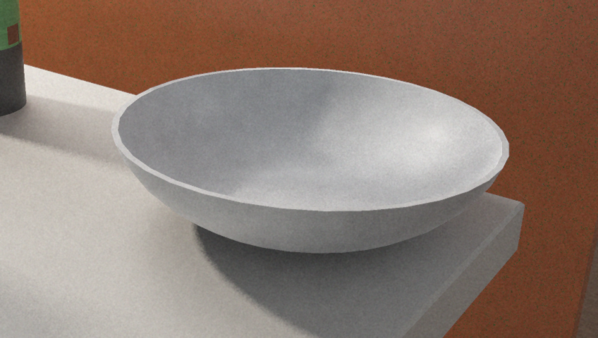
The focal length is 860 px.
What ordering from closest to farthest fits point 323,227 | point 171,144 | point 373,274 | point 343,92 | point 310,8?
point 323,227
point 373,274
point 171,144
point 343,92
point 310,8

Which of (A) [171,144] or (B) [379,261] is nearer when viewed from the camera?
(B) [379,261]

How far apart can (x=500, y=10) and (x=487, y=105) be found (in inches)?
2.63

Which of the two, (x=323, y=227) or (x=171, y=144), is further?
(x=171, y=144)

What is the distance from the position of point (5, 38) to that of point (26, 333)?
0.797ft

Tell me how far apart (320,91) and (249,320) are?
188mm

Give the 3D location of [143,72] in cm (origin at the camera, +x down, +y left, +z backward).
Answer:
(-8.6, 13.9, -76.7)

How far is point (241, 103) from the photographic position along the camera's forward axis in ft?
1.554

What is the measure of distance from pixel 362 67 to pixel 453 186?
0.824 feet

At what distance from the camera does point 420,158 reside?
0.445 metres

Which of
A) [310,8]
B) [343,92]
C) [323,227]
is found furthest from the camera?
[310,8]

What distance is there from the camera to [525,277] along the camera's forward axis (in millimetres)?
629

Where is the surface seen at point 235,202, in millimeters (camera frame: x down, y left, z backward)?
(13, 24, -323)

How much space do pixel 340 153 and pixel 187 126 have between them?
0.274ft

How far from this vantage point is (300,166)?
456mm

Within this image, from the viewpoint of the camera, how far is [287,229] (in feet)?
1.077

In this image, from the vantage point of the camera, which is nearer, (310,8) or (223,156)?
(223,156)

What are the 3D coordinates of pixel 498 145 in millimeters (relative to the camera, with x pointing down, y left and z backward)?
(-11, -92, -397)

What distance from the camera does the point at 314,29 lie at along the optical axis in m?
0.658

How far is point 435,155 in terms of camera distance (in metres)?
0.441

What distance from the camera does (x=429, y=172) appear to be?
0.434 m

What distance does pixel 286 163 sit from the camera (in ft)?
1.506

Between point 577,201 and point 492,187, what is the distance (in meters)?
0.060
